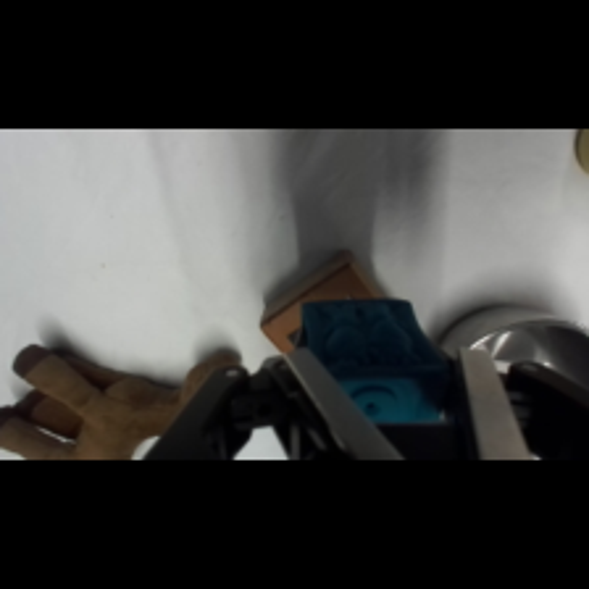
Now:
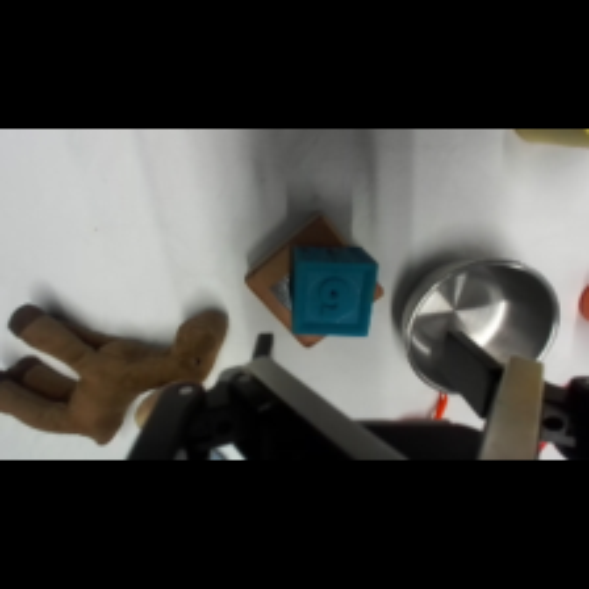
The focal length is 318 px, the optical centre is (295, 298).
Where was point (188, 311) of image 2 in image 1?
[199, 352]
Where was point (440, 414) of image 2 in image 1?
hidden
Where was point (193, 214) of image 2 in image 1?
[206, 252]
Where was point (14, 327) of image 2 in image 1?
[19, 369]
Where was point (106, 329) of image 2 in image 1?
[115, 366]
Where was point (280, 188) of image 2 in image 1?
[301, 226]
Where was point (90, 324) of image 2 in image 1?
[98, 360]
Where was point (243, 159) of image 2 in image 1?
[261, 194]
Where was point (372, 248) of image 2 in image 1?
[402, 292]
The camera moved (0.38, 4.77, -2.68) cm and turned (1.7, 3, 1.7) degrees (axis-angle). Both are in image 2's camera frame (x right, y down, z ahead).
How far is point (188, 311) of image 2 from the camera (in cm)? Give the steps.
Same point in image 1: (199, 352)
Lens distortion: small
With the camera's turn undone = (199, 352) rotated by (-1.7, -3, -1.7) degrees = (182, 366)
Shift in y = 366 − 311 = 55 px
Pixels from centre = 366 − 298 = 68 px
Depth = (focal length × move down − pixels from centre × move ahead) / shift = (318 × 4.77 − 68 × (-2.68)) / 55 = (1516.86 − (-182.24)) / 55 = 1699.1 / 55 = 30.9 cm
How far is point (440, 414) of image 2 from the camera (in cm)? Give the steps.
Same point in image 1: hidden, so can't triangulate
Depth by eye ≈ 35.9 cm
